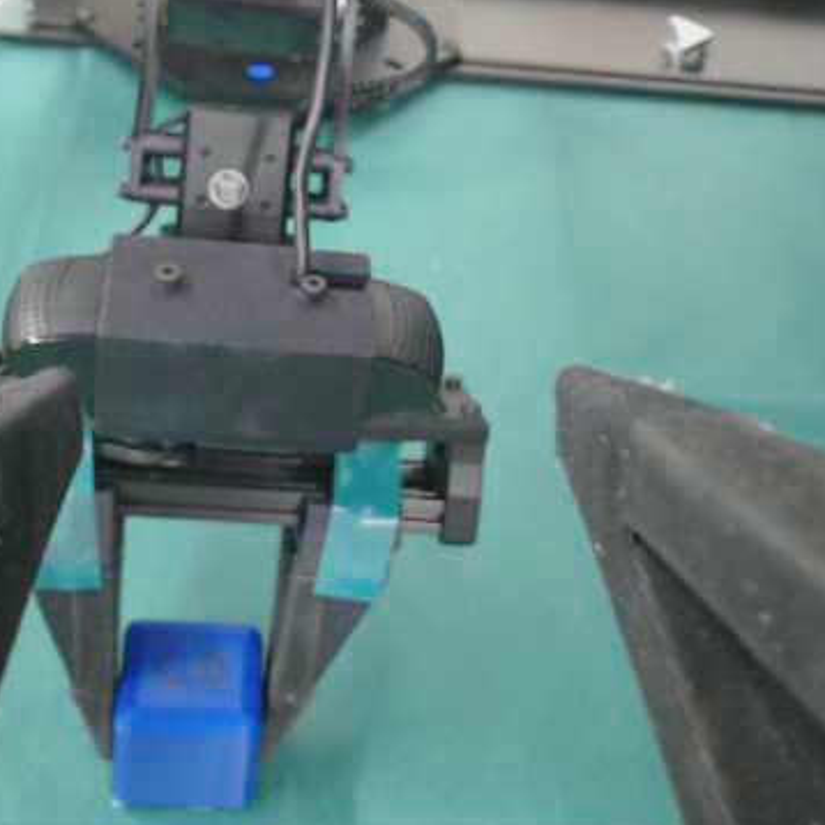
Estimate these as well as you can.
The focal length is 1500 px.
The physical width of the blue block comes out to 1.5 in.
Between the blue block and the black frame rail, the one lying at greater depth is the black frame rail.
